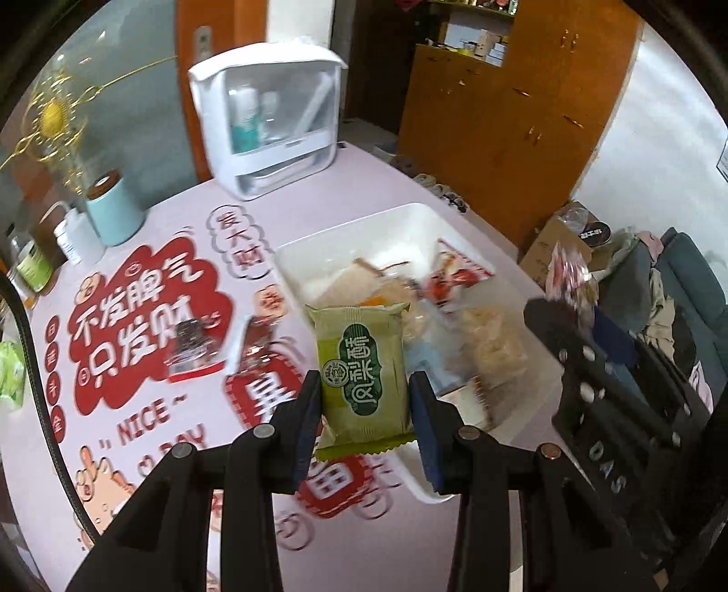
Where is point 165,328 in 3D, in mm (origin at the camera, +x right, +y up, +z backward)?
(-284, -27, -334)

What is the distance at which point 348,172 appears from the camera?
594 mm

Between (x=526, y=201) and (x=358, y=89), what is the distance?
2.29 metres

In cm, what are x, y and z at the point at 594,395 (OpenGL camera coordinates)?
(8.0, -2.9, -6.8)

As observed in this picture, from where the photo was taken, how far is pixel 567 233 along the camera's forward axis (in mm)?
1153

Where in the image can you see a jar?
(32, 269)

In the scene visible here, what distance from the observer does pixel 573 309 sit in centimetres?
11.4

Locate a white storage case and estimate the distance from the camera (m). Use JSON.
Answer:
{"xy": [269, 123], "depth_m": 0.416}

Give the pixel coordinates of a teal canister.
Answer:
(112, 210)

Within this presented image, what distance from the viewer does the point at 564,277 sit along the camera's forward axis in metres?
0.12

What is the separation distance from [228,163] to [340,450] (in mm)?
493

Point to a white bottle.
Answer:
(78, 242)

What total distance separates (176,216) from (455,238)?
0.54 meters

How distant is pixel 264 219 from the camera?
1.563 feet

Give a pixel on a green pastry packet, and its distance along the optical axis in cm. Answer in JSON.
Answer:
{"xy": [362, 374], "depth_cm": 11.1}

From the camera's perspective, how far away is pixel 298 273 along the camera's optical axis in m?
0.36

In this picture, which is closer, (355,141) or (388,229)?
(388,229)

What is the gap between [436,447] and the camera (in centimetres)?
7.2

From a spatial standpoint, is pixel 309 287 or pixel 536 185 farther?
pixel 536 185

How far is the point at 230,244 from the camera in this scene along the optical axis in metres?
0.43

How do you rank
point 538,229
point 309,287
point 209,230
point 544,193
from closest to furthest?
point 309,287 → point 209,230 → point 544,193 → point 538,229

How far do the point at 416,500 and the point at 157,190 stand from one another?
793 mm

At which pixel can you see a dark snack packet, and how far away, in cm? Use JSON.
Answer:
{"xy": [194, 349], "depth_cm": 31.4}
